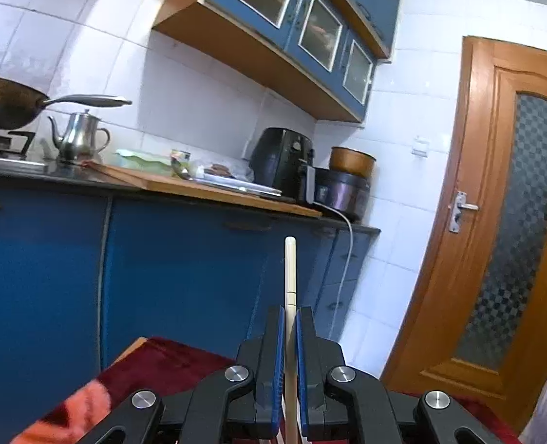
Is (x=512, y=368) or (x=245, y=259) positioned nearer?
(x=245, y=259)

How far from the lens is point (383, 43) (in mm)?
1324

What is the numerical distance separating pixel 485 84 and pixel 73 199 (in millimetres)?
1586

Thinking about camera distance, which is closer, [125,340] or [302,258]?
[125,340]

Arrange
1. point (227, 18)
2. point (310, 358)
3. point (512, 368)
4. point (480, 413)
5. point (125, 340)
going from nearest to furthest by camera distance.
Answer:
1. point (310, 358)
2. point (480, 413)
3. point (125, 340)
4. point (227, 18)
5. point (512, 368)

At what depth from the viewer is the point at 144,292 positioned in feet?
1.888

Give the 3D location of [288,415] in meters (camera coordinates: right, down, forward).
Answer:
(0.005, 0.077, 0.103)

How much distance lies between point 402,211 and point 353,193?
0.286 metres

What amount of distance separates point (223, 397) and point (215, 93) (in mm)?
1253

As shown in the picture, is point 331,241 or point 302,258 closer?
point 302,258

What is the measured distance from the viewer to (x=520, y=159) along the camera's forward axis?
97.3 cm

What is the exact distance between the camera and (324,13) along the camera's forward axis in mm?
1043

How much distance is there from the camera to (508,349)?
3.109 feet

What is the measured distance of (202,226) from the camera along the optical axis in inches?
25.77

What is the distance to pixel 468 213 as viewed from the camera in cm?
109.7

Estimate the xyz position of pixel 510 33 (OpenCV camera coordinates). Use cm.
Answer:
(123.0, -103.9, 98.5)

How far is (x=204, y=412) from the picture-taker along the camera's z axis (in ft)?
0.199

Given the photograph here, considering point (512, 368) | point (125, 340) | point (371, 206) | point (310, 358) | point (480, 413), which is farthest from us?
point (371, 206)

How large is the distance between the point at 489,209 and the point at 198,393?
136.0cm

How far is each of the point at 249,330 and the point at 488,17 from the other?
6.425ft

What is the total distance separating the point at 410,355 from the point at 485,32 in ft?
5.716

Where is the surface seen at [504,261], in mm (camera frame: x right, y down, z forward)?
(987, 160, 1006)

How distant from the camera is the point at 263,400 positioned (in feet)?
0.221
